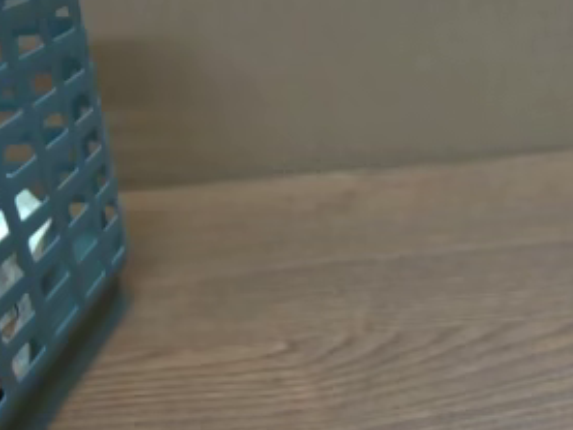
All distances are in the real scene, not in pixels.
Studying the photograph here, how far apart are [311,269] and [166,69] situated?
25.7 centimetres

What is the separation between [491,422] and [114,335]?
0.820 ft

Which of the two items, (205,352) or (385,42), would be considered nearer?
(205,352)

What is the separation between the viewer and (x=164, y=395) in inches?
15.19

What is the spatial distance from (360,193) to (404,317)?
192 mm

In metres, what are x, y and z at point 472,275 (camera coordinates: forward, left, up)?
(0.434, -0.124, -0.041)

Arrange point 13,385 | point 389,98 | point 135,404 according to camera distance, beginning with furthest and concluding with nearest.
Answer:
point 389,98 → point 135,404 → point 13,385

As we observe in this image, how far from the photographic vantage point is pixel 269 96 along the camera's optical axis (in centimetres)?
62.4

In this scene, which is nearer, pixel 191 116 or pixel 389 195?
pixel 389 195

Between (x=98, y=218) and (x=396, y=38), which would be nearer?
(x=98, y=218)

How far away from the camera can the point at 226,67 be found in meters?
0.62

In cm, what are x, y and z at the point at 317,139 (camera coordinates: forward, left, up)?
(63.4, -3.1, 6.9)

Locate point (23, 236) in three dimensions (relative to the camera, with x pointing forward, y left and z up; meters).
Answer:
(0.348, 0.124, -0.011)

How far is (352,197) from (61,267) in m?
0.26

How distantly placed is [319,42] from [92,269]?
291 millimetres

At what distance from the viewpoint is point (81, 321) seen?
1.335 feet

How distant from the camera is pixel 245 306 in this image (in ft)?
1.49

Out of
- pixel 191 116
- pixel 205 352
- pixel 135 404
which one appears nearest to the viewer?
pixel 135 404

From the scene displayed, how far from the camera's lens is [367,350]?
1.268 feet

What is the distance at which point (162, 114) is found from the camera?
65.1 cm

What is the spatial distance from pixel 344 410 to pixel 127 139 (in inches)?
15.90

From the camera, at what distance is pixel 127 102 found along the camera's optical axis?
652 mm

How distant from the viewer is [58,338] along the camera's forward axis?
1.254 feet
